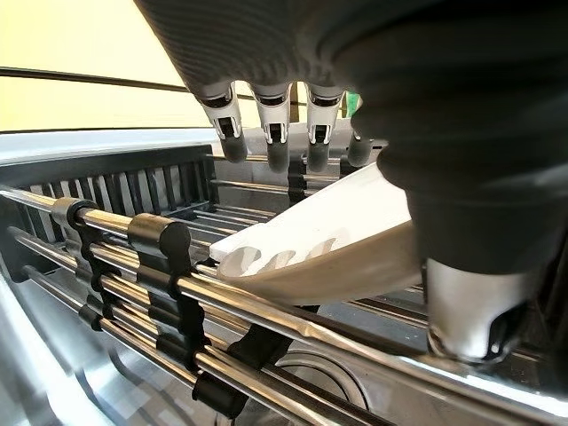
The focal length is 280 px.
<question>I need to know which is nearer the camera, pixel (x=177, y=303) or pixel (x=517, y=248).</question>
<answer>Pixel (x=517, y=248).</answer>
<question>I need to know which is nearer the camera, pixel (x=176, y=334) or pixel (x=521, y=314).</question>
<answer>Pixel (x=521, y=314).</answer>
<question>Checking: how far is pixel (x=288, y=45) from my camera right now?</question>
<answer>Approx. 66 millimeters.</answer>
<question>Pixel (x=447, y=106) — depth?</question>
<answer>Approx. 48 millimeters.</answer>
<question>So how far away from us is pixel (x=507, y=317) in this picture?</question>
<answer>Approx. 64 millimeters.</answer>
